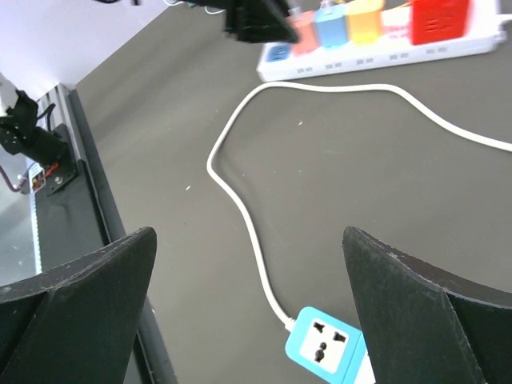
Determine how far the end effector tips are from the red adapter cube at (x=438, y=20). 368 mm.
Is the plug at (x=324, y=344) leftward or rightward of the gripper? Right.
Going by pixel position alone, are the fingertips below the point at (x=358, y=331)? No.
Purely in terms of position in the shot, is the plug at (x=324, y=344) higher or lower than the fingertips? Lower.
